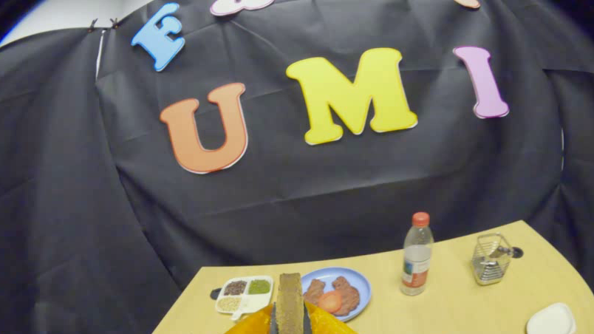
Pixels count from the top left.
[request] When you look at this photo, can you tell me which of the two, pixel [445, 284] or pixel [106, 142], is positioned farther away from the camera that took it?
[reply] pixel [106, 142]
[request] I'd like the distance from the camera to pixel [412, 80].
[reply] 652 mm
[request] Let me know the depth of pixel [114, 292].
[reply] 539 mm
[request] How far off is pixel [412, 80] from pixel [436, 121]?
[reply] 167 mm
